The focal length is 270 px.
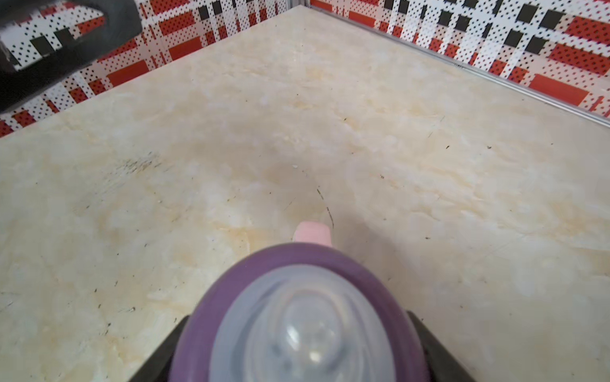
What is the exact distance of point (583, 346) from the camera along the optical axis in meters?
0.212

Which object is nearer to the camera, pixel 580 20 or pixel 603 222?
pixel 603 222

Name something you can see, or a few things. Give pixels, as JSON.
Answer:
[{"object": "baby bottle", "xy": [299, 347]}]

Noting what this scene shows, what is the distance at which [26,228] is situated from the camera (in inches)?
10.54

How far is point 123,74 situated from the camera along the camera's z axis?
1.500 feet

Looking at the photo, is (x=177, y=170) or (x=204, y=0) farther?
(x=204, y=0)

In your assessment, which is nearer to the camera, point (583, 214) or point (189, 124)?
point (583, 214)

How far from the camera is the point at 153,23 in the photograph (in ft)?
1.475

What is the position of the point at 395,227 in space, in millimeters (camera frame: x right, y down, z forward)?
(88, 33, 269)

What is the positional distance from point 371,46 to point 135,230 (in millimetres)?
446

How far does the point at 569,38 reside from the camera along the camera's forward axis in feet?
1.215

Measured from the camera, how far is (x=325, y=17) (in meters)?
0.539

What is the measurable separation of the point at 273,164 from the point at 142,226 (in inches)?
5.99

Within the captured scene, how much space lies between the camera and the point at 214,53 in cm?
46.6

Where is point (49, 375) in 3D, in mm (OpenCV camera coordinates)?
(-193, 129, 196)

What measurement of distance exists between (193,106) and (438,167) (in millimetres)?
335

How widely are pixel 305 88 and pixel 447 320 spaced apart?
322mm

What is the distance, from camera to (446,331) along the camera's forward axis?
21.7 cm
